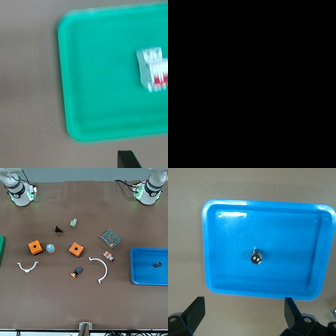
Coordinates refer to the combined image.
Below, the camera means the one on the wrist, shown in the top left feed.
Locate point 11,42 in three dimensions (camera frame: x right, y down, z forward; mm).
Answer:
(-143, -82, 555)

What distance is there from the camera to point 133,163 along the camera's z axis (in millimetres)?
140

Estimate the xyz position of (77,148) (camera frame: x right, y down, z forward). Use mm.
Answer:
(-16, 138, 646)

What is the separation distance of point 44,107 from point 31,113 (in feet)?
0.094

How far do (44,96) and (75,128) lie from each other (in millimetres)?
90

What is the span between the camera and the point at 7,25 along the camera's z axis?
0.544 m

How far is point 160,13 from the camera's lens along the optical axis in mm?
585

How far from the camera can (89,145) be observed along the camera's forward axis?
2.126 feet

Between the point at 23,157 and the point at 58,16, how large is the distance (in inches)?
12.19

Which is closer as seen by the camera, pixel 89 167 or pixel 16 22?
pixel 16 22

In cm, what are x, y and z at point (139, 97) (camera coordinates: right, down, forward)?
(11.4, 2.8, 63.3)

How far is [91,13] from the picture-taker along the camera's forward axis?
0.545 metres

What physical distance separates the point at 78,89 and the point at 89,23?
0.451ft

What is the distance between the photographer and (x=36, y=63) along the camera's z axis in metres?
0.576

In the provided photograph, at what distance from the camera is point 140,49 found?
0.601 m

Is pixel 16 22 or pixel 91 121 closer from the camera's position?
pixel 16 22

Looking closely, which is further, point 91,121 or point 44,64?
point 91,121

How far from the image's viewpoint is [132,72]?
614 mm

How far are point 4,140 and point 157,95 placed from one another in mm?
337

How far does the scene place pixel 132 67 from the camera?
611mm

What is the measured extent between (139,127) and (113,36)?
194mm
